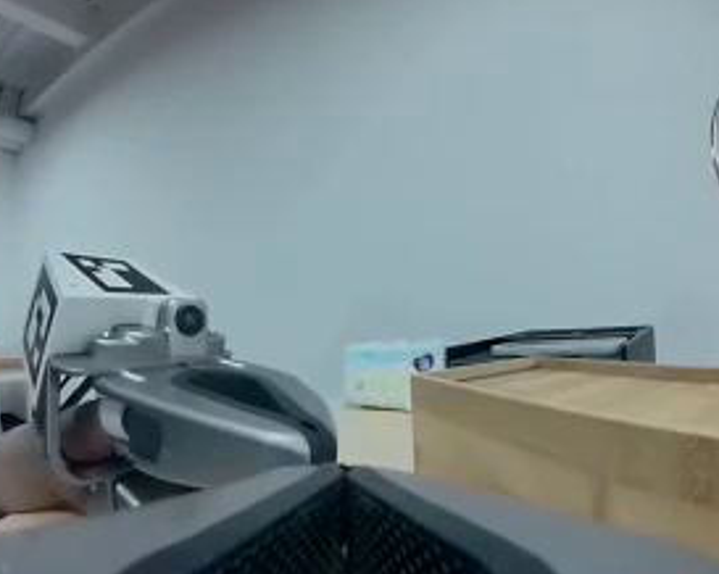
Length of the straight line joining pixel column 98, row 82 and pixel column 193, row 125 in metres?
Roughly 1.29 metres
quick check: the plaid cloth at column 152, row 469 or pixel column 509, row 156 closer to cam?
I can't see the plaid cloth here.
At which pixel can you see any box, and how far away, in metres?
column 680, row 427, 0.11 metres
